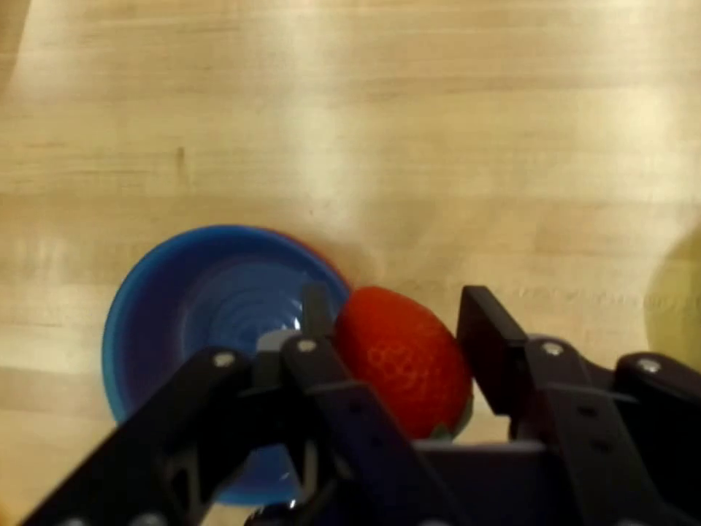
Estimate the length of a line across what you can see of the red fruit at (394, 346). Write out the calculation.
Real span ≈ 5.1 cm
Opposite edges: (349, 295), (465, 425)
Span in pixels = √((465 − 349)² + (425 − 295)²) = 174 px
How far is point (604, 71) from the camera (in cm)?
24.3
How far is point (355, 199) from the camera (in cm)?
27.0
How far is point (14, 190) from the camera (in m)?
0.32
